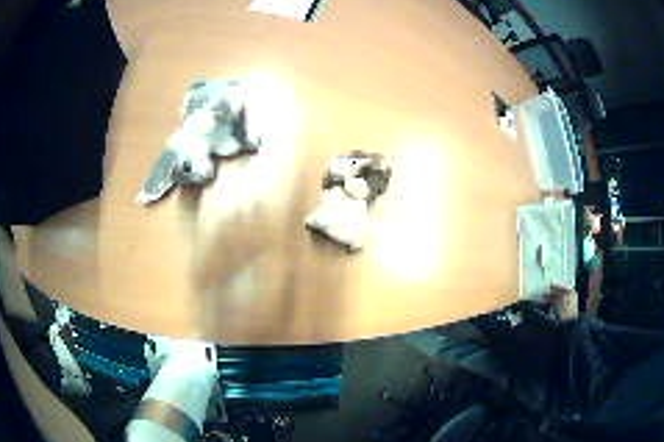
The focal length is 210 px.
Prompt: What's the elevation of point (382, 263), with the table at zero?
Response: Relative to the table, the height of point (382, 263) is 0.0 cm.

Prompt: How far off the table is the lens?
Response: The camera is 32.5 cm above the table.

